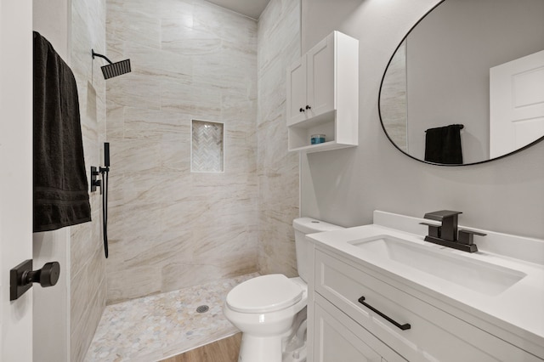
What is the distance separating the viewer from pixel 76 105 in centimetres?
107

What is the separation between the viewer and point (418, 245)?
0.87m

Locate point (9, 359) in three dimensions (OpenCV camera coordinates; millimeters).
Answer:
(-517, 351, 441)

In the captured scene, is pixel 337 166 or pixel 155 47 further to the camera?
pixel 155 47

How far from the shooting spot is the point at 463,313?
0.47m

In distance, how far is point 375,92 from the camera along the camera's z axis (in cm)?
121

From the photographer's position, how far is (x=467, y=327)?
467 mm

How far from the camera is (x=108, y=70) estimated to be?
5.49ft

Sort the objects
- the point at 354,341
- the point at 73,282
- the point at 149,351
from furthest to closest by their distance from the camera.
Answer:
the point at 149,351 > the point at 73,282 > the point at 354,341

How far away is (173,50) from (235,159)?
1.21 meters

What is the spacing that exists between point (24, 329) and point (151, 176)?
1770 millimetres

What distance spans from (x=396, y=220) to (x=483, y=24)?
2.68 feet

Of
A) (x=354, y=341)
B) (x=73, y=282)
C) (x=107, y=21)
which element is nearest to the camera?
(x=354, y=341)

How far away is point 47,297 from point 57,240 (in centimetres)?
23

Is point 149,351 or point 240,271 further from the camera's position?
point 240,271

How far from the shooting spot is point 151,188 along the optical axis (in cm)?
212

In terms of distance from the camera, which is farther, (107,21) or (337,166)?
(107,21)

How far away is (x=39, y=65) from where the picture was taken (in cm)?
78

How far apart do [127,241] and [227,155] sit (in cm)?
124

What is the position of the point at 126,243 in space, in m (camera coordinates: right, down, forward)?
(-1.32, 0.57, 2.03)

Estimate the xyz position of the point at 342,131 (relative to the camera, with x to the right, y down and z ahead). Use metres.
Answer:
(0.40, -0.28, 1.27)

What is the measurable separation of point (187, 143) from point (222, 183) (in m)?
0.54

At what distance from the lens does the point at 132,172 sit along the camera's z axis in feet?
6.69
